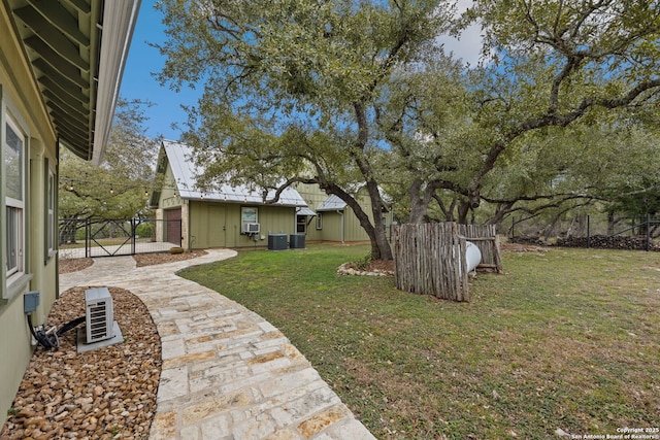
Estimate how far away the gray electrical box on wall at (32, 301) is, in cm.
265.3
